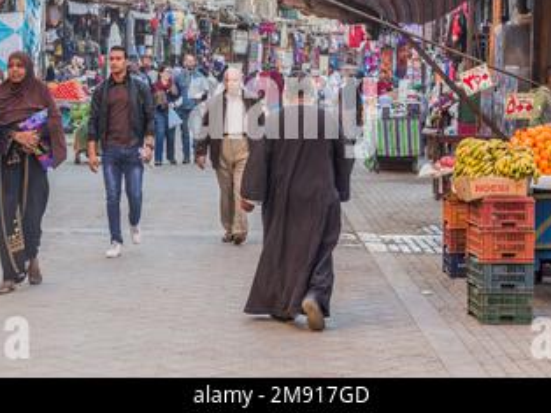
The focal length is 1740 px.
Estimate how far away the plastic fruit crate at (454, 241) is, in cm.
1349.2
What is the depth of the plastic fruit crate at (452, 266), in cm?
1357.8
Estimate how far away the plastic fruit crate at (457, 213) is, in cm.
1332.8
